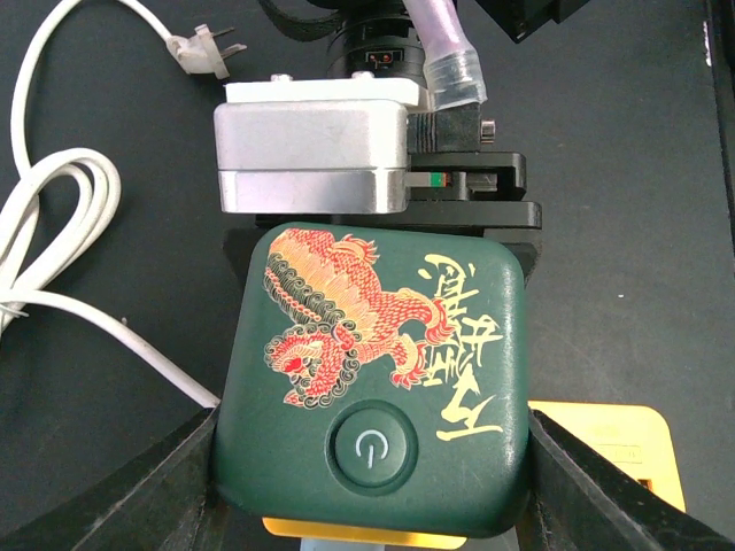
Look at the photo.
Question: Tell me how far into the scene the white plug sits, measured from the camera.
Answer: 11.7 in, roughly.

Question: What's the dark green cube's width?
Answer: Somewhere near 2.2 in.

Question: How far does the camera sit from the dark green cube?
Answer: I'd say 3.2 in.

